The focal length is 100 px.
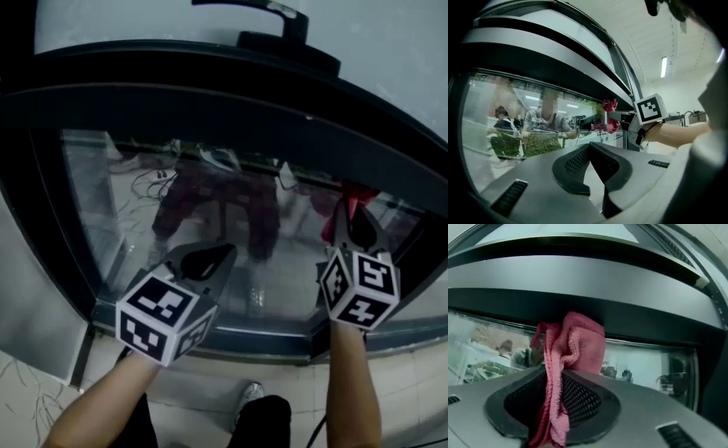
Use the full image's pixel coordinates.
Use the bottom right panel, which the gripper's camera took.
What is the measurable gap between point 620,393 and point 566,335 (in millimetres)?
69

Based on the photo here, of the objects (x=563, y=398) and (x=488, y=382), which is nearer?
(x=488, y=382)

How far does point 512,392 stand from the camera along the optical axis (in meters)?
0.052

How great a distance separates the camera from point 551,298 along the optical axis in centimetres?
7.2

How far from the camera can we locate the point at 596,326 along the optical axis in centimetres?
11.8

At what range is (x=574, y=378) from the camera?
8.8cm

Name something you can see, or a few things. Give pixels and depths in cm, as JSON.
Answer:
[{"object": "pink terry cloth", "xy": [573, 342], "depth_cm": 10.3}]

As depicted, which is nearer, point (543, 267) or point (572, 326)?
point (543, 267)

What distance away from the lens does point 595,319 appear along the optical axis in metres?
0.115

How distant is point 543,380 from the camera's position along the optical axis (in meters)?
0.095

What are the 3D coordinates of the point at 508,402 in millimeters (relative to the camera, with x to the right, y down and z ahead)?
(-45, 44, 47)

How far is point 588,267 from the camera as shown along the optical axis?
7.6cm

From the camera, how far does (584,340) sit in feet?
0.361

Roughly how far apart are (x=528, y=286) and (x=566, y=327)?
0.055 meters

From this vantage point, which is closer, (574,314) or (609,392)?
(609,392)

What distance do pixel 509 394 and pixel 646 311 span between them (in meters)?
0.116

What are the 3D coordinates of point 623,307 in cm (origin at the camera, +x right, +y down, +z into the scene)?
(2.8, -2.1, 7.9)

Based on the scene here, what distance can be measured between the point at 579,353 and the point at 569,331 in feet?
0.082
